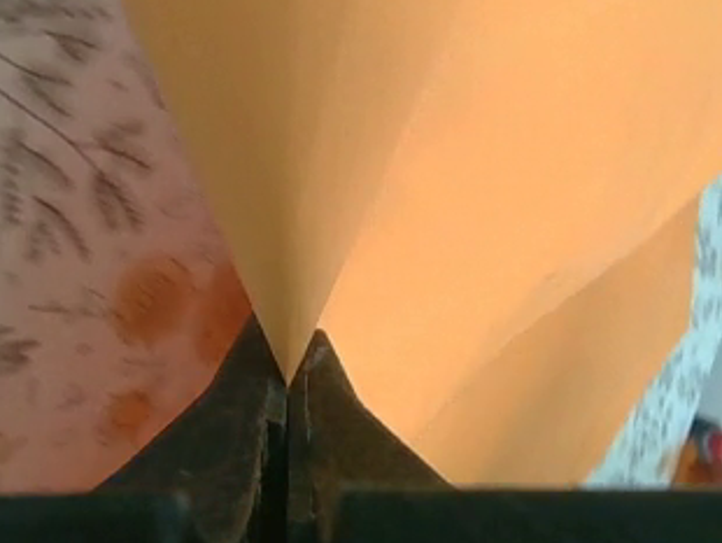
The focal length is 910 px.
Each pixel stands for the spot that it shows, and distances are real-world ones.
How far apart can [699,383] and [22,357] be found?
2.261ft

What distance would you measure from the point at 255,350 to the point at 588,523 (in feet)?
0.311

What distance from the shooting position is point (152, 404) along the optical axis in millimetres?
294

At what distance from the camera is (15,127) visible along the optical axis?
22.6cm

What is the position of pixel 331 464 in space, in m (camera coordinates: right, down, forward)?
(-0.003, 0.018, 0.088)

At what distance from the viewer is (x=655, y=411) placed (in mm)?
730

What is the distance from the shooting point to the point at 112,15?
0.240 m

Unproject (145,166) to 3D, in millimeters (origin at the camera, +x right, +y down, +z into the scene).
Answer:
(-64, -31, 263)

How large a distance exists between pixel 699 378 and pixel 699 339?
0.050 metres

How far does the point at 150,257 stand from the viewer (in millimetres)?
275

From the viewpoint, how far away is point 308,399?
10.7 cm

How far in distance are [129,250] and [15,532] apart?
242 mm

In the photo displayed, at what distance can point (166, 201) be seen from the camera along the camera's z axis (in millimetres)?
274

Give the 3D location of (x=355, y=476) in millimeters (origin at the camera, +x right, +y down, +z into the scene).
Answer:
(-1, 19, 85)

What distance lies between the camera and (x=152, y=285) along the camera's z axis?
0.916 ft

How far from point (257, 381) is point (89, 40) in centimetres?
15.6

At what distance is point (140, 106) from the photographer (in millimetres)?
256
